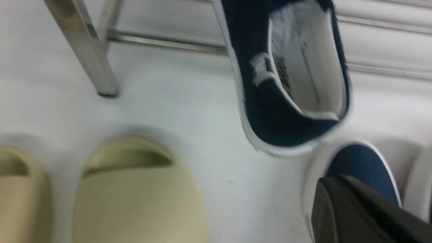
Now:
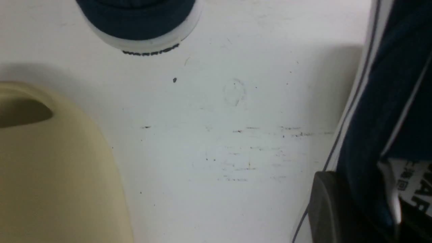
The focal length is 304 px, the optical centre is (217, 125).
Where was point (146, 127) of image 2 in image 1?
[229, 182]
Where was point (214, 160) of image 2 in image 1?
[281, 215]
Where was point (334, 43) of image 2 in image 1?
[372, 132]
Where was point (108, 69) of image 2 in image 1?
[204, 135]
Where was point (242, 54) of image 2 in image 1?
hidden
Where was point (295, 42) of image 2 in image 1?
[343, 128]
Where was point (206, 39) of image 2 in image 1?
hidden
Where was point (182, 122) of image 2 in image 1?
[257, 181]
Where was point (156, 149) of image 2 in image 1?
[235, 201]
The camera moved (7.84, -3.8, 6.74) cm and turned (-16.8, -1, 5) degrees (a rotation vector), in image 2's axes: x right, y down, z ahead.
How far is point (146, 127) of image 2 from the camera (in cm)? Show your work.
Same point in image 1: (229, 182)
Lens distortion: small
Corrected for the turn = (229, 182) rotated by (16.8, 1, -5) degrees = (235, 91)
Shift in x = 235 − 146 = 89 px
Pixels from centre = 235 − 217 = 18 px
Depth = (focal length × move right − pixels from centre × move ahead) / shift = (304 × 7.84 − 18 × 6.74) / 89 = (2383.36 − 121.32) / 89 = 2262.04 / 89 = 25.4 cm
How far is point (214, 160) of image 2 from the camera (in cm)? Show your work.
Same point in image 1: (281, 215)
Lens distortion: small
Corrected for the turn = (281, 215) rotated by (16.8, 1, -5) degrees = (288, 118)
Shift in x = 288 − 214 = 74 px
Pixels from centre = 288 − 217 = 71 px
Depth = (focal length × move right − pixels from centre × move ahead) / shift = (304 × 7.84 − 71 × 6.74) / 74 = (2383.36 − 478.54) / 74 = 1904.82 / 74 = 25.7 cm
